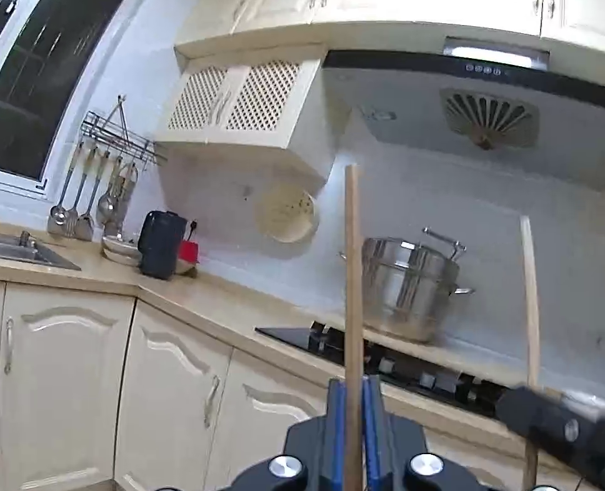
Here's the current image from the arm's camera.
Between the surface at (518, 107) and the surface at (537, 159), the one that comes first in depth is the surface at (518, 107).
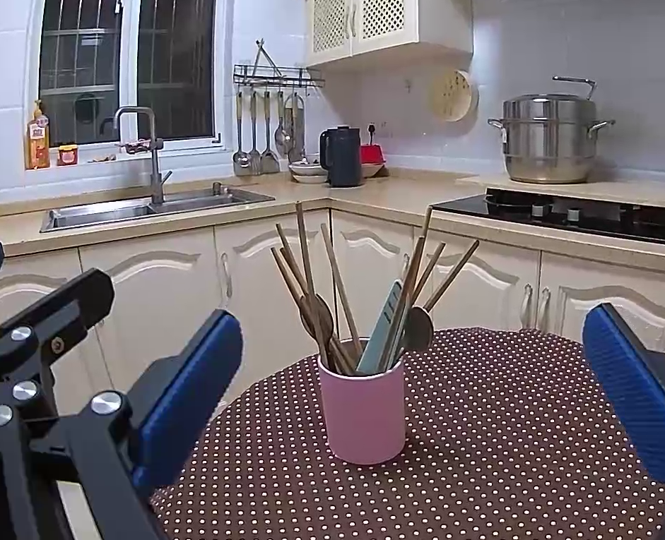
Between the surface at (78, 365) and the surface at (626, 462), the one that comes first in depth is the surface at (626, 462).
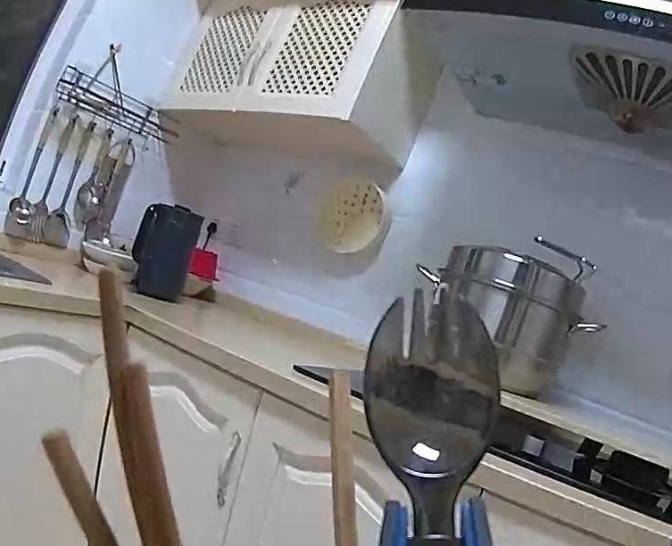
Between the surface at (419, 113) and the surface at (189, 339), the one that comes first in depth is the surface at (189, 339).
